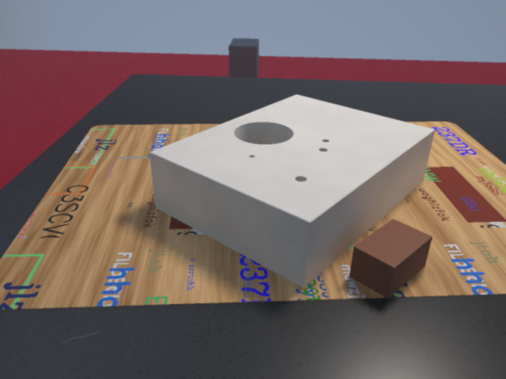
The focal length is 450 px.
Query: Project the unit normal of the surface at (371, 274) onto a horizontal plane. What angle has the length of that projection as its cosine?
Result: 0°.
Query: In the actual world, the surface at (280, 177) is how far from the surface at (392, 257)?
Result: 9 cm.
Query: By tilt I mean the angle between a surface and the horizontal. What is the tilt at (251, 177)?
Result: 0°.
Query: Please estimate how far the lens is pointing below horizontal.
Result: 29°.
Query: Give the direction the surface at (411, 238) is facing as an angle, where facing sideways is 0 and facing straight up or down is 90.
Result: 90°.
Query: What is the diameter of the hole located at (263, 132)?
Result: 5 cm.
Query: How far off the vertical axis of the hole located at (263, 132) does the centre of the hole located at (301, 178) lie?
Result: 9 cm.
